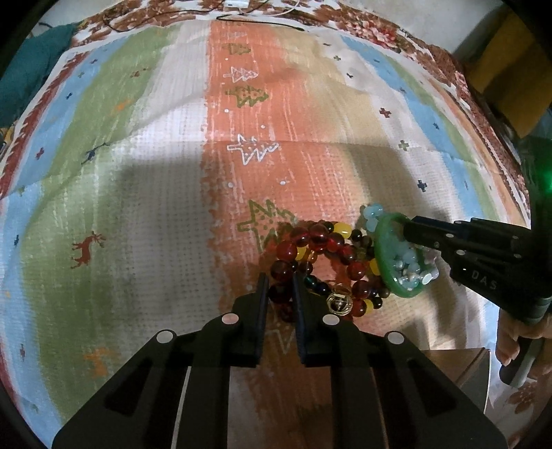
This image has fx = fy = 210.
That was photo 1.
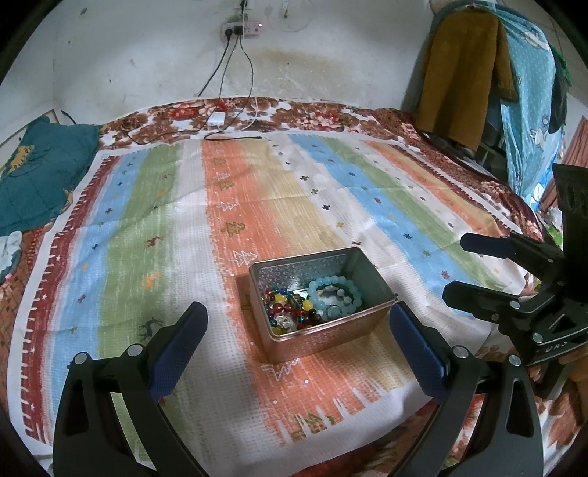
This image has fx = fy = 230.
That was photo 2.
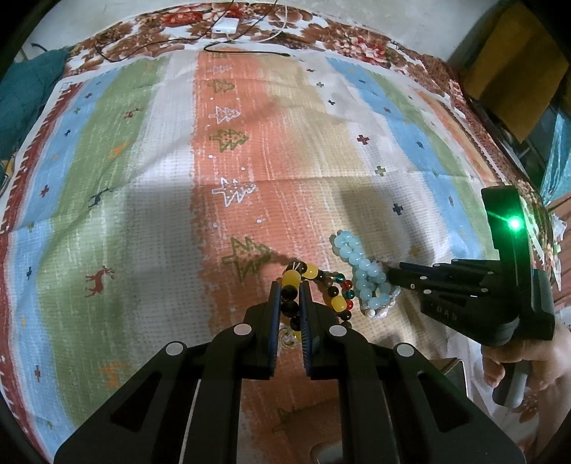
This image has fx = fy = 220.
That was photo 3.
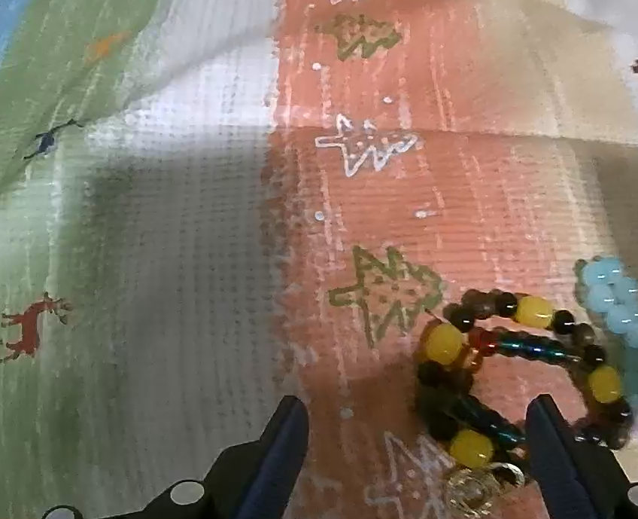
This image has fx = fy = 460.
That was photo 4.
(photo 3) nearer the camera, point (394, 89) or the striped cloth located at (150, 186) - The striped cloth located at (150, 186)
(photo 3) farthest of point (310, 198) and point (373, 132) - Point (373, 132)
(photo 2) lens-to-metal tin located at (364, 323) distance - 22.7 cm
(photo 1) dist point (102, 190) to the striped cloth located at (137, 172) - 3.4 cm
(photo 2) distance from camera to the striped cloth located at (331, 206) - 46.4 cm
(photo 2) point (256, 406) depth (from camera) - 17.6 cm
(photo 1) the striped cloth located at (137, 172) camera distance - 13.6 cm
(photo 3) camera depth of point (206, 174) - 20.6 cm
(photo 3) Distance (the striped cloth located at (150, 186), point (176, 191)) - 2.8 cm
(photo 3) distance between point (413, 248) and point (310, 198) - 13.9 cm
